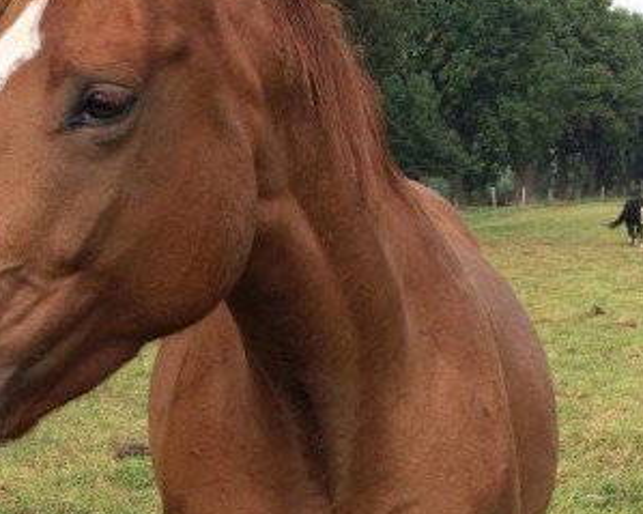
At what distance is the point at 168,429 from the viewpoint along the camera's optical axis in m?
2.06

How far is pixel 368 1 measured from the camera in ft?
74.7

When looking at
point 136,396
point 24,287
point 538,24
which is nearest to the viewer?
point 24,287

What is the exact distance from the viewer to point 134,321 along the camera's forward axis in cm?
138

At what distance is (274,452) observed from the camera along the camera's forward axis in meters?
1.86

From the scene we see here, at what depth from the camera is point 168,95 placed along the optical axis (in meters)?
1.37

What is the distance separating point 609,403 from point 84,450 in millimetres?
4217

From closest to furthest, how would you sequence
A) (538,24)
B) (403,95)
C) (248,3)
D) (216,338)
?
(248,3)
(216,338)
(403,95)
(538,24)

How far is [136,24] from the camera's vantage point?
1335 mm

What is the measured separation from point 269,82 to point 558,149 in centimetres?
6156

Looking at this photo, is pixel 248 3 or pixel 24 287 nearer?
pixel 24 287

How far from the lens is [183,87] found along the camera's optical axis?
1381mm

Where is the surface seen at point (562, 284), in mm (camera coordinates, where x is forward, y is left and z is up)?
(15843, -3876, -482)

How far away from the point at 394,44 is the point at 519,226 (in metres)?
10.4

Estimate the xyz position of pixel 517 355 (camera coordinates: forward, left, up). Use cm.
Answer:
(272, -55, -28)

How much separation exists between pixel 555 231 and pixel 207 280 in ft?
98.3

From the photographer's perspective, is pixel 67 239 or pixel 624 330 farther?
pixel 624 330

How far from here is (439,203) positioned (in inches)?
138

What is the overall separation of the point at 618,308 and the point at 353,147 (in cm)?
1200

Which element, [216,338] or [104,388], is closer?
[216,338]

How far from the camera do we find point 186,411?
200 centimetres

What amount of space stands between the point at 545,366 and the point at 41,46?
7.48ft

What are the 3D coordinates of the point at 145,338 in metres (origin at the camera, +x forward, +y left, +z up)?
(1.43, 0.28, -0.13)
